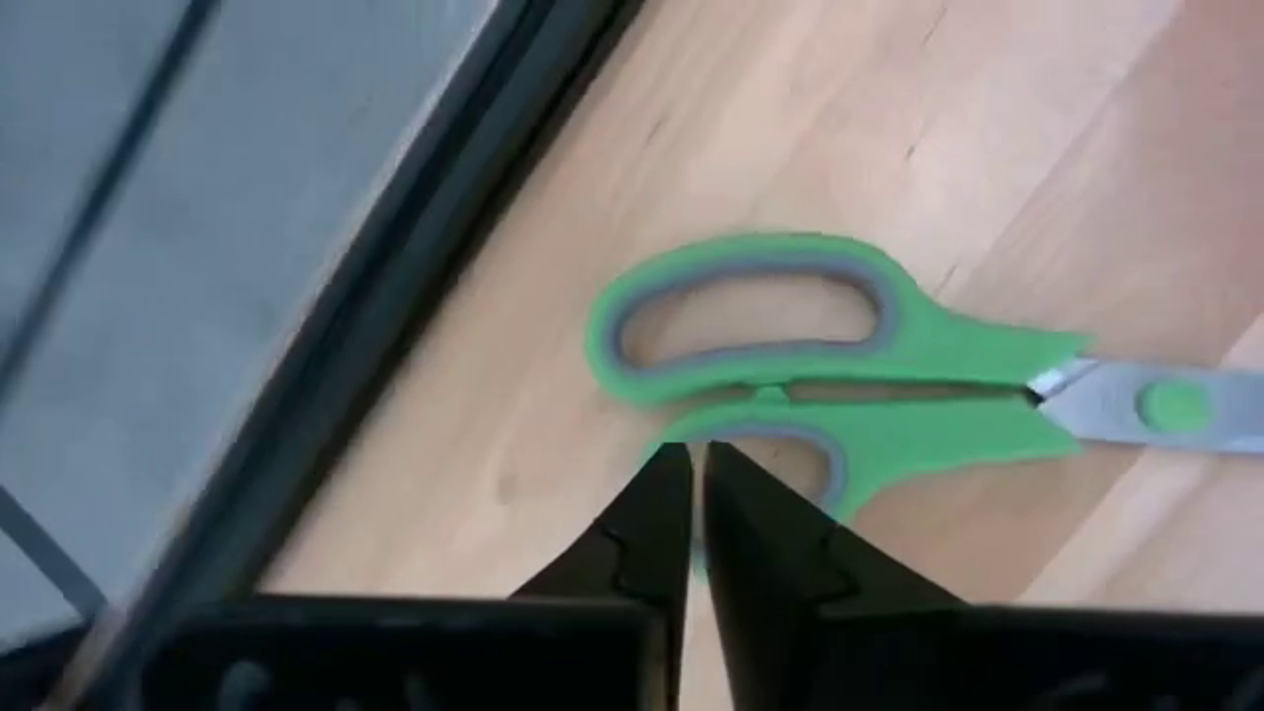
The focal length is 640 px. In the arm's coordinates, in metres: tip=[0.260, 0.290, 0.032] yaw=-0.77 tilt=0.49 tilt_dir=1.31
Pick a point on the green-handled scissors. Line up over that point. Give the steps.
Green-handled scissors: pixel (792, 376)
Where the gripper would land: (726, 457)
Error right in the picture ≈ 0.016 m
Error up in the picture ≈ 0.018 m
Picture right, in the arm's axes = (cos(yaw), sin(yaw)) = (cos(-0.77), sin(-0.77)) = (0.718, -0.696)
Picture up, in the arm's axes = (-sin(yaw), cos(yaw)) = (0.696, 0.718)
Move = error right × picture right + error up × picture up = 0.016 × (0.718, -0.696) + 0.018 × (0.696, 0.718) = (0.024, 0.002) m
New position = tip + move = (0.260, 0.290) + (0.024, 0.002) = (0.284, 0.292) m
Distance to move = √(0.024² + 0.002²) = 0.024 m
Lined up before the move (within 0.02 m)? 0.024 ≥ 0.02, so no
